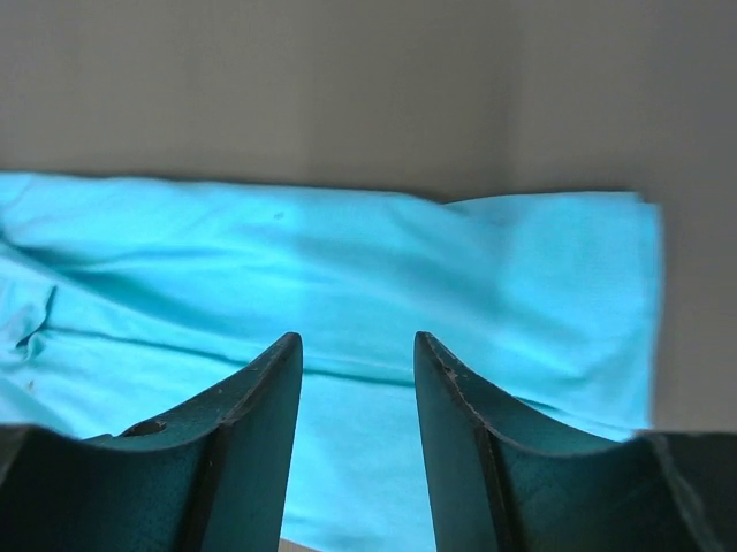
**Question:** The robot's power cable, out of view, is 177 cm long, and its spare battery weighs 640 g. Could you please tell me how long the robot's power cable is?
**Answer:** The robot's power cable is 177 cm long.

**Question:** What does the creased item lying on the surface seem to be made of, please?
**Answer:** Soft fabric

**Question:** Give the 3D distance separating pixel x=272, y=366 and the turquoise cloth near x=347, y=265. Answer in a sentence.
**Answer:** I get 4.8 inches.

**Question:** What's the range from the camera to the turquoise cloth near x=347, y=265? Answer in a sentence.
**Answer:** I'd estimate 8.9 inches.

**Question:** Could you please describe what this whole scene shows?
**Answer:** A bright turquoise piece of cloth with several folds and creases lies on a plain grey-brown surface. Two dark gripper fingers reach in from the bottom of the view, held apart above the cloth.

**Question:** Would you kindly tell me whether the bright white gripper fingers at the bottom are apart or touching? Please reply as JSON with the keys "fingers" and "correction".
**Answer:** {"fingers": "apart", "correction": "The gripper fingers are black, not bright white."}

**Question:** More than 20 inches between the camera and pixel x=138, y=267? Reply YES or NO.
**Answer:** NO.

